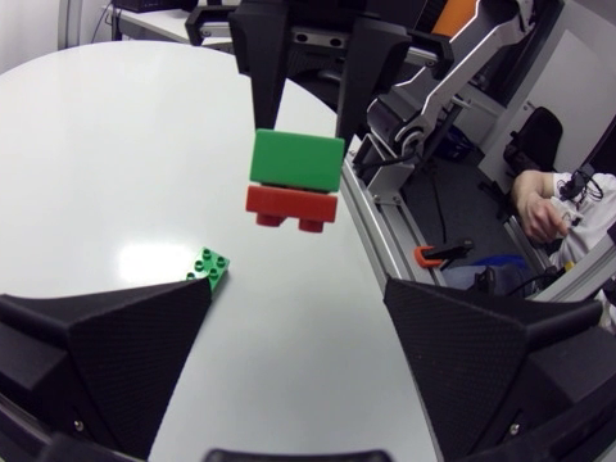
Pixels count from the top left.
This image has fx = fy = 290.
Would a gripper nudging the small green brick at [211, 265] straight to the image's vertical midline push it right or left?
right

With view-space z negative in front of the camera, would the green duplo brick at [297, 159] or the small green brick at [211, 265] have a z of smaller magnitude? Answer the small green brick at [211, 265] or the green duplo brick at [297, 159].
the green duplo brick

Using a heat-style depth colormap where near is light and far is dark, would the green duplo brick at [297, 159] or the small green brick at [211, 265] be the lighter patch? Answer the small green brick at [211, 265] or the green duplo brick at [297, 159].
the green duplo brick

